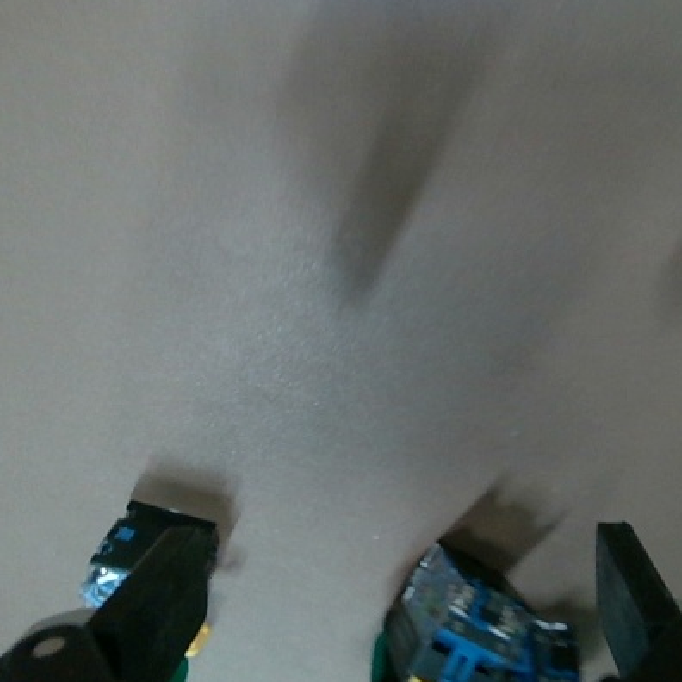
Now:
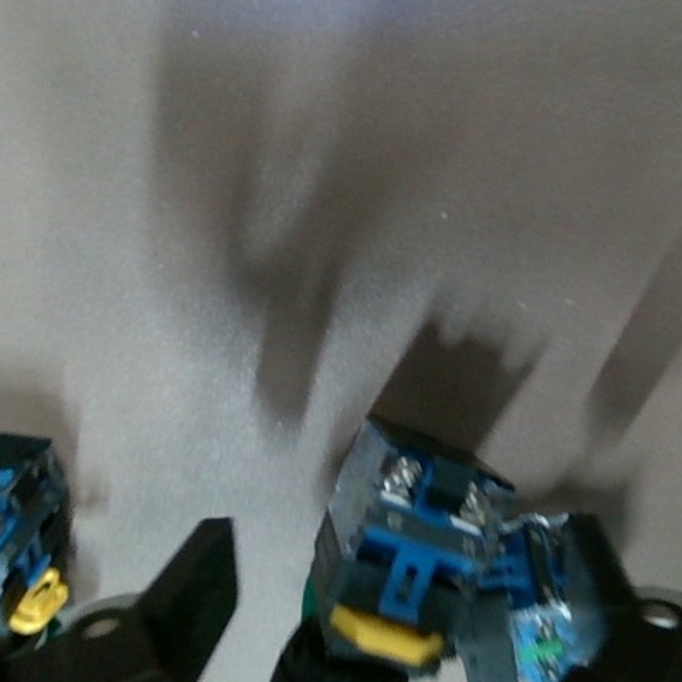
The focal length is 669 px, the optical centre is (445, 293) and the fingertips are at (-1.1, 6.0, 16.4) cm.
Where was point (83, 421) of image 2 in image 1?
[241, 515]
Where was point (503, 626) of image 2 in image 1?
out of view
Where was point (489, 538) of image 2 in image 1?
[513, 642]
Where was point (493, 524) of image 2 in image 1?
[516, 633]
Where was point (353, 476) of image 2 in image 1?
[428, 587]
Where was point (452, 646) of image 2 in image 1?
out of view
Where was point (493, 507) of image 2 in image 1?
[518, 621]
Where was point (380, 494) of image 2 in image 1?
[449, 607]
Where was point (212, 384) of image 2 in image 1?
[333, 505]
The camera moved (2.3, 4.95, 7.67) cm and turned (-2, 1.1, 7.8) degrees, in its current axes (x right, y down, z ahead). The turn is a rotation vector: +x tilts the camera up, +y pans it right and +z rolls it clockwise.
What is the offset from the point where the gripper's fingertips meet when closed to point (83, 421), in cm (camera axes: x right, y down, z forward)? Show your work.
Match in image 1: (241, 515)
Lens distortion: small
With the camera's turn undone = (241, 515) rotated by (2, -1.1, -7.8) degrees = (260, 517)
Shift in x = 260 − 83 = 177 px
Pixels from centre = 260 − 445 = -185 px
Depth = (focal length × move right − pixels from centre × move ahead) ÷ shift = (669 × 2.3 − (-185) × 7.67) ÷ 177 = (1538.7 − (-1418.95)) ÷ 177 = 2957.65 ÷ 177 = 16.7 cm
Right of the camera = (x − centre x) × depth ÷ focal length = (83 − 445) × 16.7 ÷ 669 = -9.0 cm
Down from the camera = (y − centre y) × depth ÷ focal length = (421 − 293) × 16.7 ÷ 669 = 3.2 cm
Offset = (right, down, depth) − fingertips = (-9.0, 3.2, 16.7) − (-1.1, 6.0, 16.4) = (-7.9, -2.8, 0.3) cm
Between the fingers? no
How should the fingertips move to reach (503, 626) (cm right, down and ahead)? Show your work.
Match in image 1: out of view, so can't triangulate
Depth by eye ≈ 16.7 cm
Right of the camera = (x − centre x) × depth ÷ focal length = (503 − 445) × 16.7 ÷ 669 = 1.4 cm
Down from the camera = (y − centre y) × depth ÷ focal length = (626 − 293) × 16.7 ÷ 669 = 8.3 cm
Offset = (right, down, depth) − fingertips = (1.4, 8.3, 16.7) − (-1.1, 6.0, 16.4) = (2.5, 2.3, 0.3) cm
Between the fingers? no
